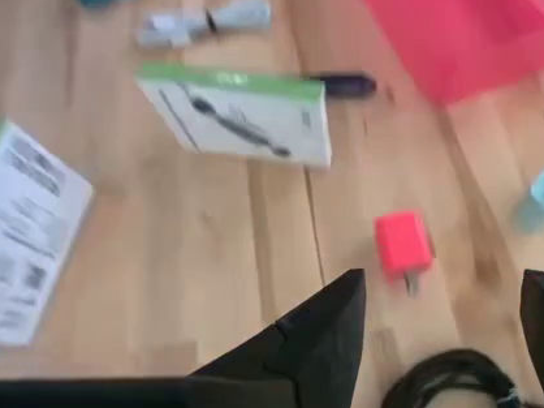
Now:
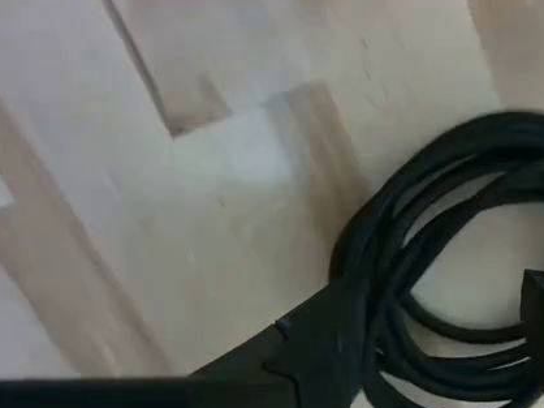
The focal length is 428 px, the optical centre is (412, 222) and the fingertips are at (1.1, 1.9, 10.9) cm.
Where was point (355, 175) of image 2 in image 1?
[400, 369]
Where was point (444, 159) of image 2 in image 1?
[431, 364]
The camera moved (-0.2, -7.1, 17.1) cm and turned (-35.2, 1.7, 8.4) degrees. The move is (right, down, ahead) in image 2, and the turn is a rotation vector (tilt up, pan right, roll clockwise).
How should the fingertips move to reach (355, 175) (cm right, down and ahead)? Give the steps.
Match in image 1: (400, 369)
Lens distortion: small
Corrected for the turn = (400, 369) rotated by (35.2, -1.7, -8.4) degrees = (389, 99)
Parallax in y = 99 - 175 = -76 px
Pixels from centre = 99 - 222 = -123 px
Depth = (focal length * move down - pixels from centre * move ahead) / parallax = (428 * (-7.1) - (-123) * 17.1) / (-76) = (-3038.8 - (-2103.3)) / (-76) = -935.5 / (-76) = 12.3 cm
Right of the camera = (x - centre x) * depth / focal length = (355 - 412) * 12.3 / 428 = -1.6 cm
Down from the camera = (y - centre y) * depth / focal length = (175 - 222) * 12.3 / 428 = -1.4 cm
From the fingertips = (right, down, depth) - fingertips = (-1.6, -1.4, 12.3) - (1.1, 1.9, 10.9) = (-2.7, -3.3, 1.4) cm
Between the fingers? no
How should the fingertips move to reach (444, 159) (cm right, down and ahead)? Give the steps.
Match in image 1: (431, 364)
Lens distortion: small
Corrected for the turn = (431, 364) rotated by (35.2, -1.7, -8.4) degrees = (418, 90)
Parallax in y = 90 - 159 = -69 px
Pixels from centre = 90 - 222 = -132 px
Depth = (focal length * move down - pixels from centre * move ahead) / parallax = (428 * (-7.1) - (-132) * 17.1) / (-69) = (-3038.8 - (-2257.2)) / (-69) = -781.6 / (-69) = 11.3 cm
Right of the camera = (x - centre x) * depth / focal length = (444 - 412) * 11.3 / 428 = 0.8 cm
Down from the camera = (y - centre y) * depth / focal length = (159 - 222) * 11.3 / 428 = -1.7 cm
From the fingertips = (right, down, depth) - fingertips = (0.8, -1.7, 11.3) - (1.1, 1.9, 10.9) = (-0.3, -3.6, 0.4) cm
Between the fingers? no
